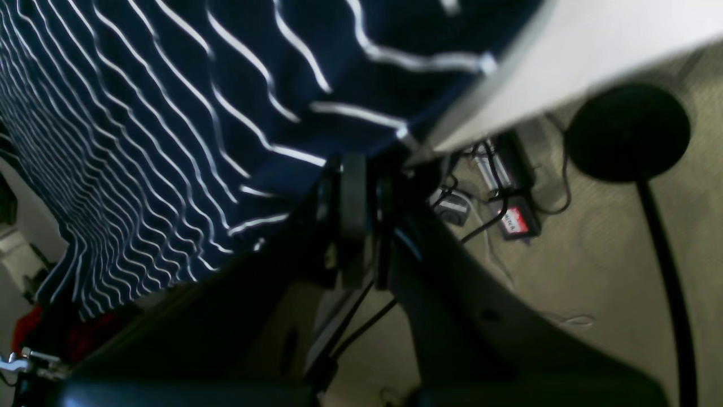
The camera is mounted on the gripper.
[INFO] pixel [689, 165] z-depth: 64 centimetres
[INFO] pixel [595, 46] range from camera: 8 centimetres
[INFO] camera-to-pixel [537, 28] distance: 9 centimetres
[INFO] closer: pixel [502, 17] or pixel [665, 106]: Pixel [502, 17]
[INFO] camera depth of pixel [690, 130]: 61 centimetres
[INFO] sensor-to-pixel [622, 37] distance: 8 centimetres
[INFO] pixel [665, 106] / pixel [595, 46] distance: 78 centimetres
